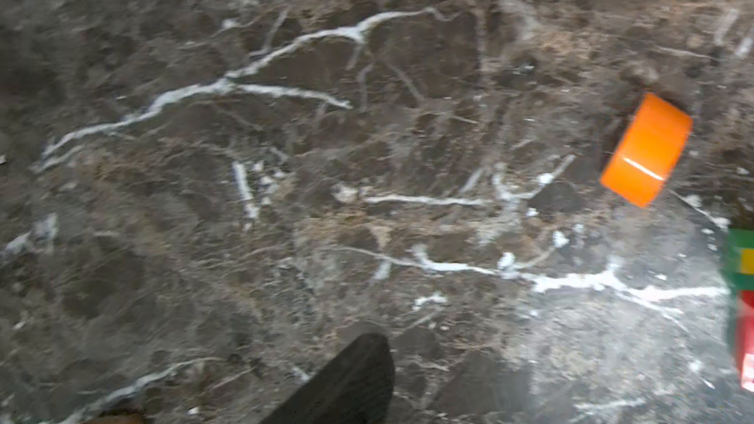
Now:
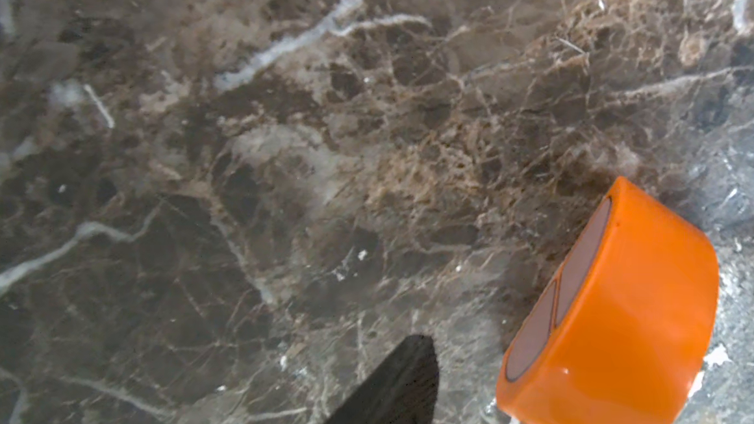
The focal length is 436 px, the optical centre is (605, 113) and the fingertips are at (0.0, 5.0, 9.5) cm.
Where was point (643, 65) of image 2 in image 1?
[673, 40]
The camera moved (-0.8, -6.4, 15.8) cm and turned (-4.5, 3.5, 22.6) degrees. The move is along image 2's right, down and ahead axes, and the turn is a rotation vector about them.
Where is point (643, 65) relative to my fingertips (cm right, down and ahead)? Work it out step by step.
In image 1: (673, 40)
Lens distortion: small, but non-square pixels can throw off triangulation
Depth ≈ 12.3 cm
Right of the camera = (x - centre x) × depth / focal length = (643 - 605) × 12.3 / 436 = 1.1 cm
Down from the camera = (y - centre y) × depth / focal length = (65 - 113) × 12.3 / 436 = -1.4 cm
Offset = (right, down, depth) - fingertips = (1.1, -1.4, 12.3) - (0.0, 5.0, 9.5) = (1.1, -6.4, 2.8) cm
Between the fingers? no
